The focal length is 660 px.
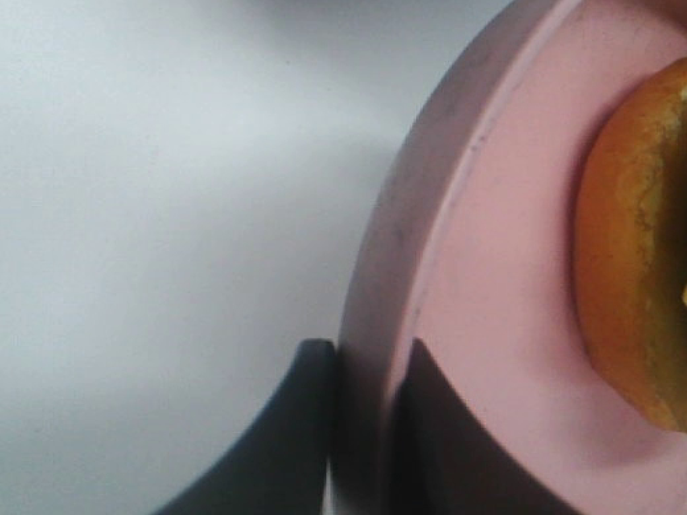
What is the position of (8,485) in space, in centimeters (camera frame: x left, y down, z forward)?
(10.2, 6.9, 21.1)

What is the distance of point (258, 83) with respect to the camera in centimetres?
25.0

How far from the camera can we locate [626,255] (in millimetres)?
148

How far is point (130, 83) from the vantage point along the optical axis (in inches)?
8.64

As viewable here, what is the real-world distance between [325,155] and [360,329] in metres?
0.178

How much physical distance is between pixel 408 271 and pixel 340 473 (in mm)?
34

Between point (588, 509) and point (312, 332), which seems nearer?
point (588, 509)

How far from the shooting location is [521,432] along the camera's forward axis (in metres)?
0.157

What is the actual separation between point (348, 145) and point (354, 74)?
31mm

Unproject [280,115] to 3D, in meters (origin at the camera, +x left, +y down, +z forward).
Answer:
(0.025, -0.056, 0.258)

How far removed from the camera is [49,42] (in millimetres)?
203

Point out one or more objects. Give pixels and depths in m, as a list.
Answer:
- burger [655, 280]: 0.147 m

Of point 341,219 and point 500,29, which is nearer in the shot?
point 500,29

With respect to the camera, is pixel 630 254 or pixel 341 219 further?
pixel 341 219

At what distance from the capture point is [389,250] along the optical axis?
103 millimetres

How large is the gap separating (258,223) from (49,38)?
0.095 meters

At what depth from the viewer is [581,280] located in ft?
0.523

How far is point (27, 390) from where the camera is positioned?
21.3 centimetres
